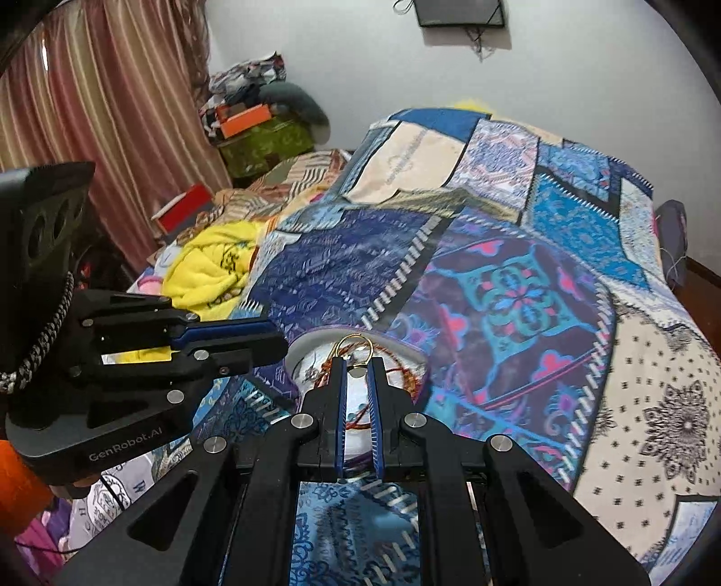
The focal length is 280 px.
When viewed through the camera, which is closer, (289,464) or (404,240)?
(289,464)

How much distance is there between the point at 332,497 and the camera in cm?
14.5

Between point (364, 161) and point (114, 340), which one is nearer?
point (114, 340)

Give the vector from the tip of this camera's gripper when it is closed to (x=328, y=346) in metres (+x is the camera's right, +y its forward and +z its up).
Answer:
(-0.017, 0.069, 0.002)

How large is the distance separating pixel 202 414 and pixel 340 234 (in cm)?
26.1

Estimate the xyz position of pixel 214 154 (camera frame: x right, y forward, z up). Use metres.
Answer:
(-0.896, 1.495, 0.941)

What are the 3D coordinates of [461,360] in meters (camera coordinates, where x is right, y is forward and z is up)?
(0.086, 0.202, -0.049)

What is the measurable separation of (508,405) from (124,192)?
1.905 m

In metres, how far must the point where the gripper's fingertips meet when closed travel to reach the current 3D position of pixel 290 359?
0.079

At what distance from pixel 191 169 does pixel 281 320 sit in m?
1.755

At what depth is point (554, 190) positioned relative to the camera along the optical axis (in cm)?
42.0

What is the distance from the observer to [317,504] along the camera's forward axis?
0.463 feet

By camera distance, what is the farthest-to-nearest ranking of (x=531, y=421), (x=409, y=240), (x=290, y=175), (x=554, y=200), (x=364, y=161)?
(x=290, y=175)
(x=364, y=161)
(x=554, y=200)
(x=409, y=240)
(x=531, y=421)

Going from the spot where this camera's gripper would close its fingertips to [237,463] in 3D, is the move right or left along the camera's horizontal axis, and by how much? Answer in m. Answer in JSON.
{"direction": "left", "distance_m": 0.033}

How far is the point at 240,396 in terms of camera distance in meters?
0.218

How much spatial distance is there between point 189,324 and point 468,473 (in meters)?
0.138

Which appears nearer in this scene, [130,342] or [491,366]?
[130,342]

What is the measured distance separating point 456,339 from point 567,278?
137 millimetres

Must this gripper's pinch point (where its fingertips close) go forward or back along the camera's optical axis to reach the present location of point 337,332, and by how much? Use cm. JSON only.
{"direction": "forward", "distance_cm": 7.1}

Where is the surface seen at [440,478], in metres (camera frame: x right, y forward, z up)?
(0.021, 0.055, -0.043)

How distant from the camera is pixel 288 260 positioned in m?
0.346

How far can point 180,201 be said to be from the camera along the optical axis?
1.009 meters

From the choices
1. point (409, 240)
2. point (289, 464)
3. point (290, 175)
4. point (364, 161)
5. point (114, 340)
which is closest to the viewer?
point (289, 464)

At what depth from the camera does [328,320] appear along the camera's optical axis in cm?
24.6

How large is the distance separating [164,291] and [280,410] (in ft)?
1.485

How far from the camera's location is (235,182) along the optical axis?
165.7cm

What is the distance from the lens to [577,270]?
21.9 cm
